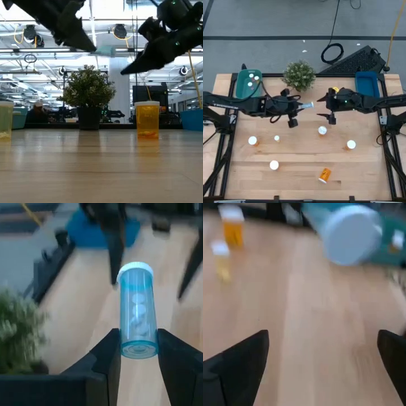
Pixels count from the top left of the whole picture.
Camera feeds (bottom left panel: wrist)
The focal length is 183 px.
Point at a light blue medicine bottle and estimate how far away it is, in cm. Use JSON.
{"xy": [137, 310], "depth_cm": 10.9}
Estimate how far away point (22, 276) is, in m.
1.927
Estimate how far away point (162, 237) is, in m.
0.472
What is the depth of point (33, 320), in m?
0.220
